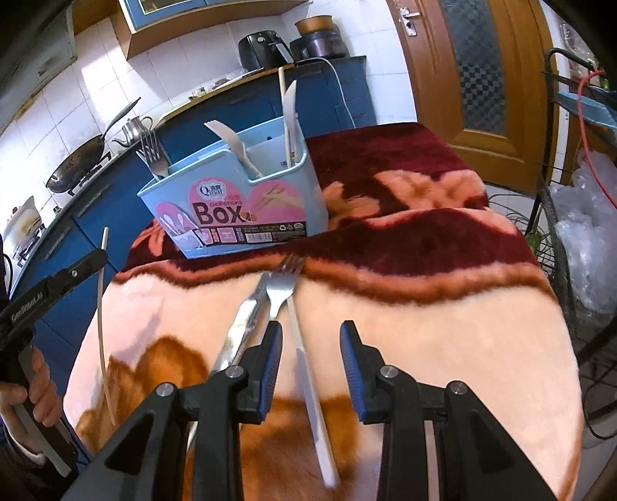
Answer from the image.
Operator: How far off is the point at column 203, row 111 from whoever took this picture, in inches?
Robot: 24.6 in
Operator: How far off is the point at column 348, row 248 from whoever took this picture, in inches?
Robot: 7.6 in
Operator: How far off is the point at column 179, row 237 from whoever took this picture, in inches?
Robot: 9.8 in
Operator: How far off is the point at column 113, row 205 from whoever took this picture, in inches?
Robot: 21.3 in
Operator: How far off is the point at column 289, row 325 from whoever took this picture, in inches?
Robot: 6.5 in
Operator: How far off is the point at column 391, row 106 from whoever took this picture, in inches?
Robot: 45.8 in
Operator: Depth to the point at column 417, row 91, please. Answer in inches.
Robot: 35.7 in
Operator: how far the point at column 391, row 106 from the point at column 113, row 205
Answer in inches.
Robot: 60.1 in
